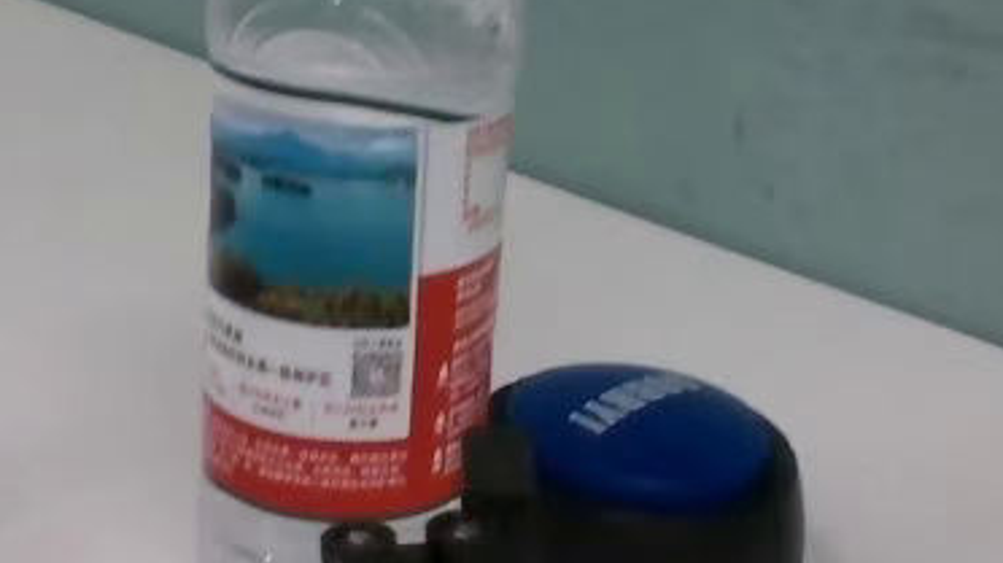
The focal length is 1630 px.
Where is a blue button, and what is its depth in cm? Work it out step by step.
Location: (640, 440)
Edge pixels: (508, 419), (769, 459)
Apparent size = sqrt((769 - 508)^2 + (459 - 419)^2) = 264 px
Real size ≈ 6.2 cm
Depth = focal length * real size / apparent size = 1630 * 6.2 / 264 = 38.3 cm
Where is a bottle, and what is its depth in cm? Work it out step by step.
Location: (365, 4)
Edge pixels: (215, 100), (511, 105)
Apparent size = sqrt((511 - 215)^2 + (105 - 100)^2) = 296 px
Real size ≈ 5.9 cm
Depth = focal length * real size / apparent size = 1630 * 5.9 / 296 = 32.5 cm
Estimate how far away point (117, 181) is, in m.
0.638
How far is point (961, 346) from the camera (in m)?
0.548
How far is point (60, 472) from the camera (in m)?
0.422
